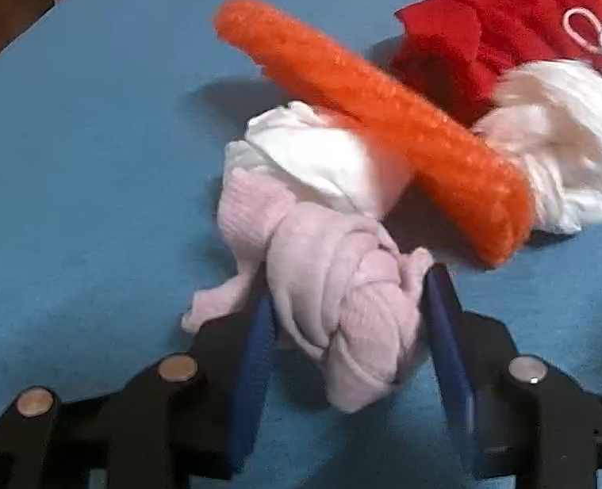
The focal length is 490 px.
**So how far away from us is the spot at pixel x=267, y=309 in this picture?**
0.107 m.

**the spot at pixel x=561, y=361 further than 0.3 m from cam**
No.

**Which is the far one, the spot at pixel x=519, y=125 or the spot at pixel x=462, y=323?**
The spot at pixel x=519, y=125.

**Any idea how far the spot at pixel x=462, y=323 is from the spot at pixel x=561, y=361?**
0.073 m.

**What distance separates the spot at pixel x=66, y=270 from the camera?**
0.168 m.

